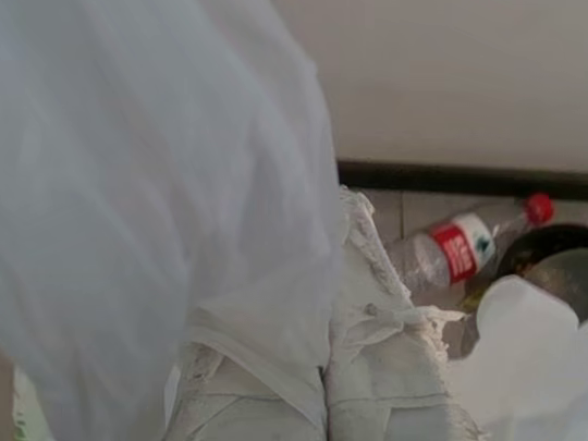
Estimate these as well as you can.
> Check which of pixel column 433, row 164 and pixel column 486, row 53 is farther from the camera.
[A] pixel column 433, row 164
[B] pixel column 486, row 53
[A] pixel column 433, row 164
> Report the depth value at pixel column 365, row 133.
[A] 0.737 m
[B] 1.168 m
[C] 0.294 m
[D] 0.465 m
[A] 0.737 m
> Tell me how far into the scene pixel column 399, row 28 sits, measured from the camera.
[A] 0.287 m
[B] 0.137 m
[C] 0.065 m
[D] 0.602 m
[D] 0.602 m
